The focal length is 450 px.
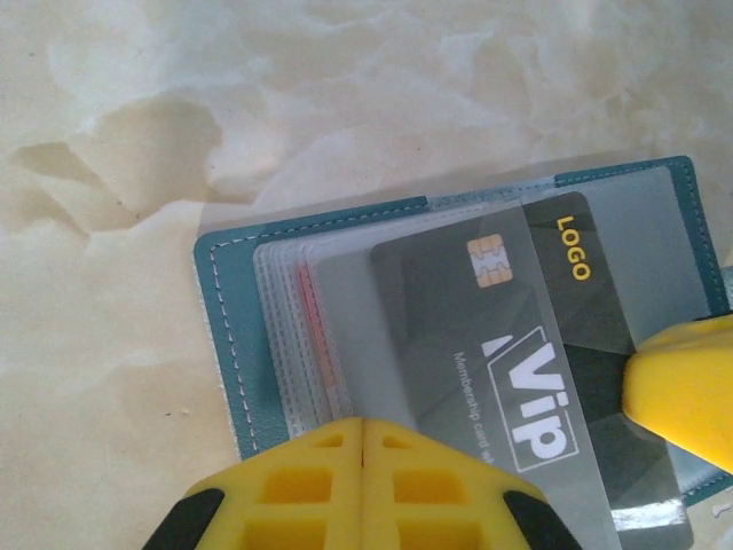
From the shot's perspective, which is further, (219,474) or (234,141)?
(234,141)

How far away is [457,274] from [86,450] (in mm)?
85

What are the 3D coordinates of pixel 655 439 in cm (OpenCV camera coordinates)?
(7.2, 3.9, 10.9)

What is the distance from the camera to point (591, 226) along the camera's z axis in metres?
0.112

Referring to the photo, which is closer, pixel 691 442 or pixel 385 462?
pixel 385 462

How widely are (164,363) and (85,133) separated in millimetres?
51

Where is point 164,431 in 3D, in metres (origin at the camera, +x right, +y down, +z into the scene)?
(-0.040, 0.032, 0.093)

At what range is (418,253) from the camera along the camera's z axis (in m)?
0.101

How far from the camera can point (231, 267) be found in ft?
0.328

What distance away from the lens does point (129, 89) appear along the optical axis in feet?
0.321

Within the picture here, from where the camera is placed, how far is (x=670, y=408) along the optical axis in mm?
96

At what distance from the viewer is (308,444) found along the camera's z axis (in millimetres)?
79

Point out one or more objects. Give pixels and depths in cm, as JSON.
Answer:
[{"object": "dark card", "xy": [504, 345], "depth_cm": 10.3}, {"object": "slate-blue card holder", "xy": [227, 332], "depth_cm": 9.9}]

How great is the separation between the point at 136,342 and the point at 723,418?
118 mm

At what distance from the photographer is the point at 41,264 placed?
0.290 feet

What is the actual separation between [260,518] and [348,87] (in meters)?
0.102

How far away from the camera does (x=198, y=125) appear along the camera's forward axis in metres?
0.103

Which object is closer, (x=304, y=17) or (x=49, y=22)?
(x=49, y=22)
